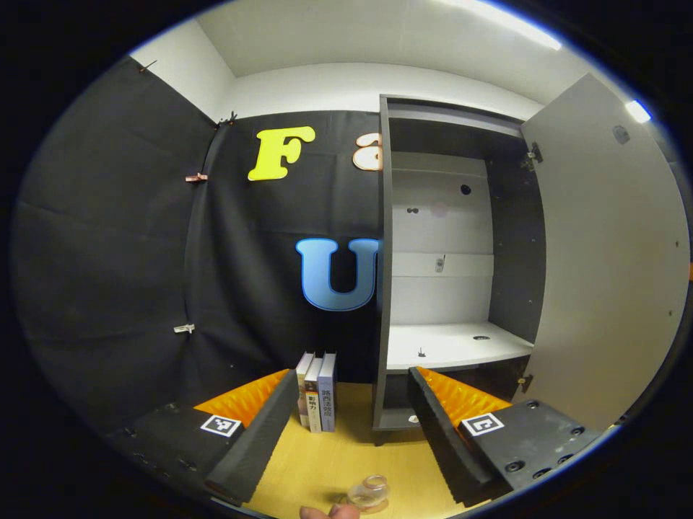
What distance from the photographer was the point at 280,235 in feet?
2.76

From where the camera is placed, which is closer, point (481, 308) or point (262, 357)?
point (481, 308)

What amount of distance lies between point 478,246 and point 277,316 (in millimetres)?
757

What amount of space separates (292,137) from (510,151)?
84.6cm

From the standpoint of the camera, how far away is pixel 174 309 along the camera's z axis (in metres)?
0.70

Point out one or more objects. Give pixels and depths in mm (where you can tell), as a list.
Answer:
- cabinet (454, 216): 639 mm
- small clear bottle (369, 492)
- table (338, 461)

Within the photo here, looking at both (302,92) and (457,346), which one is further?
(302,92)

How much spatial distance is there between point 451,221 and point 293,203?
0.57 metres

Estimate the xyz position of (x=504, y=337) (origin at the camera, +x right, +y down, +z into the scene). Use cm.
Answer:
(39.6, 22.4, 45.1)

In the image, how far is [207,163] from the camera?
83.9 centimetres

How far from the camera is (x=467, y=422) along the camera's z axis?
63 millimetres

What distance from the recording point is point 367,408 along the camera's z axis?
0.62 metres

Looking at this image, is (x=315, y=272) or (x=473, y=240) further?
(x=315, y=272)

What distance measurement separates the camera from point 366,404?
64.5 centimetres

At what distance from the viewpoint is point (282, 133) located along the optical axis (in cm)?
86.0

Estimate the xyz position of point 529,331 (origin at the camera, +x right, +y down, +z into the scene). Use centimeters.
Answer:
(42.4, 18.8, 38.6)

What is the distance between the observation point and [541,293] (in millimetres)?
364

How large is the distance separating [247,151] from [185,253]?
570 millimetres
